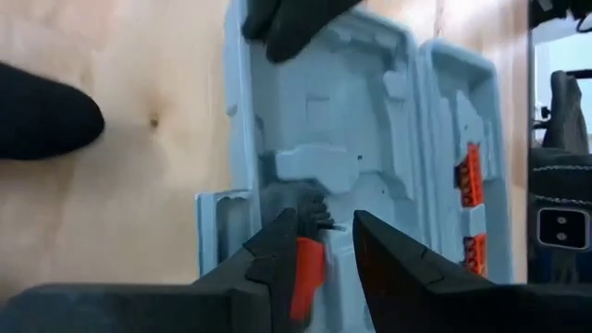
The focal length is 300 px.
Give the distance from the end effector fingertips to the red handle @ column 308, row 276. I need it in centimeters. Format: JSON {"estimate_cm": 2.8}
